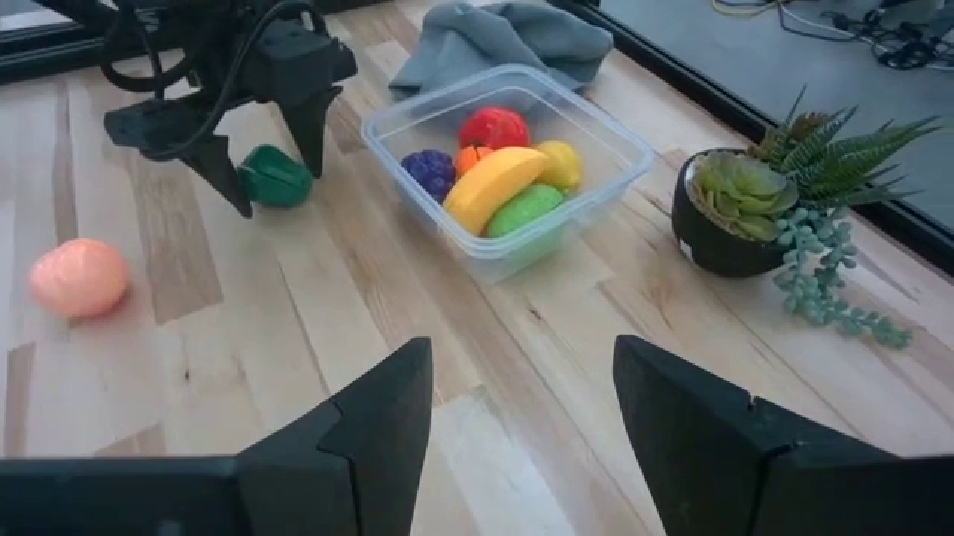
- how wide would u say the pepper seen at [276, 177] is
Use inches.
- About 2.0 inches.
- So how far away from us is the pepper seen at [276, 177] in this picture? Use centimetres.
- About 38.3 centimetres.
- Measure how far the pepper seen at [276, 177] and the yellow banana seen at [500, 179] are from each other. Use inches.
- About 7.2 inches.
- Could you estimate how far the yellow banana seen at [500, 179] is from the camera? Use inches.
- About 13.1 inches.
